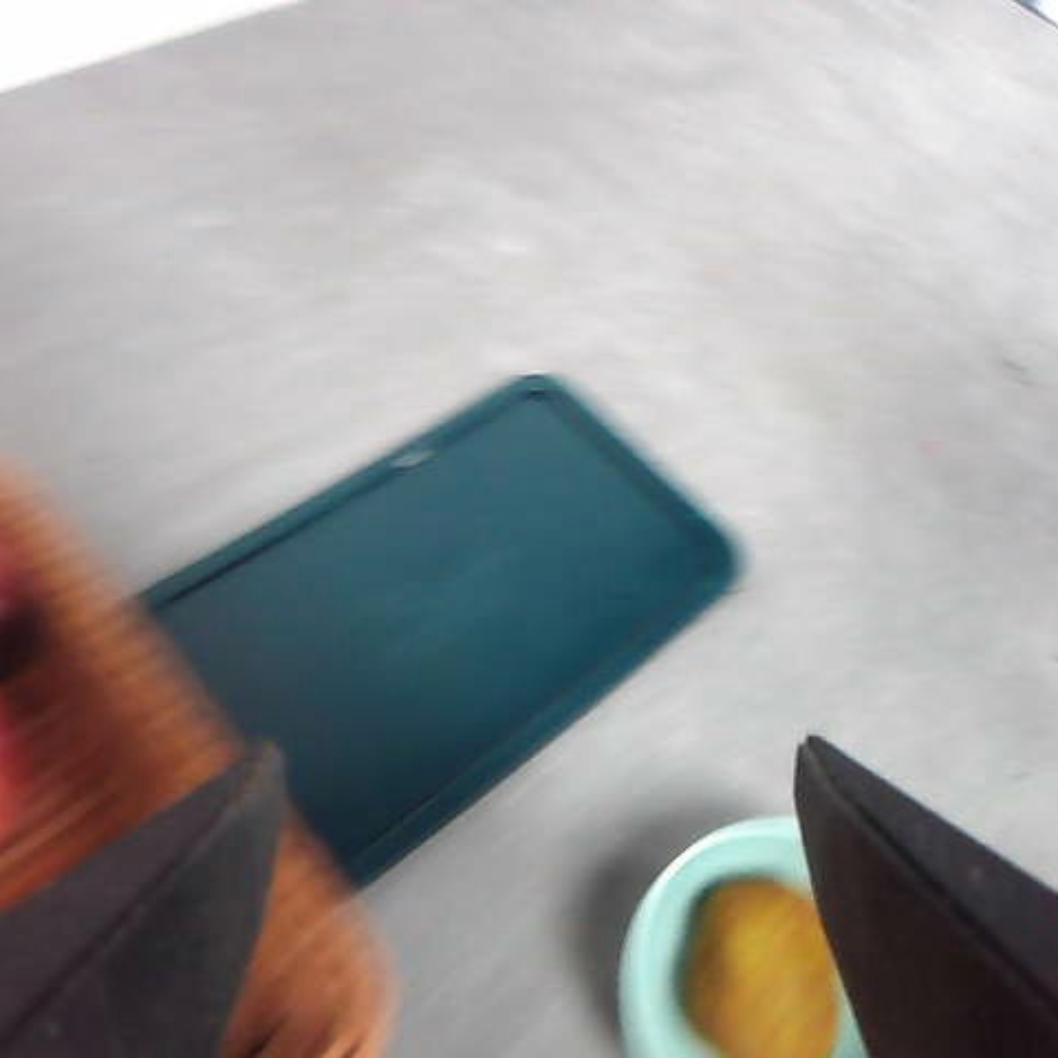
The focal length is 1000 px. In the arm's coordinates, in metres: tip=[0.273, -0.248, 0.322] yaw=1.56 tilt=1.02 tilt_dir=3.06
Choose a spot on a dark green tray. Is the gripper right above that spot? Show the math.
Dark green tray: pixel (430, 616)
Going straight down, the gripper lands: below the picture
Error right in the picture ≈ -0.024 m
Error up in the picture ≈ 0.200 m
Picture right, in the arm's axes = (cos(yaw), sin(yaw)) = (cos(1.56), sin(1.56)) = (0.011, 1.000)
Picture up, in the arm's axes = (-sin(yaw), cos(yaw)) = (-1.000, 0.011)
Move = error right * picture right + error up * picture up = -0.024 * (0.011, 1.000) + 0.200 * (-1.000, 0.011) = (-0.200, -0.022) m
New position = tip + move = (0.273, -0.248) + (-0.200, -0.022) = (0.073, -0.270) m
Distance to move = sqrt((-0.200)^2 + (-0.022)^2) = 0.201 m
Lined up (within 0.02 m)? 0.201 >= 0.02, so no
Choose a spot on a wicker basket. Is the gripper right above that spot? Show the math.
Wicker basket: pixel (117, 728)
Going straight down, the gripper lands: below the picture
Error right in the picture ≈ -0.141 m
Error up in the picture ≈ 0.126 m
Picture right, in the arm's axes = (cos(yaw), sin(yaw)) = (cos(1.56), sin(1.56)) = (0.011, 1.000)
Picture up, in the arm's axes = (-sin(yaw), cos(yaw)) = (-1.000, 0.011)
Move = error right * picture right + error up * picture up = -0.141 * (0.011, 1.000) + 0.126 * (-1.000, 0.011) = (-0.128, -0.140) m
New position = tip + move = (0.273, -0.248) + (-0.128, -0.140) = (0.145, -0.388) m
Distance to move = sqrt((-0.128)^2 + (-0.140)^2) = 0.190 m
Lined up (within 0.02 m)? 0.190 >= 0.02, so no
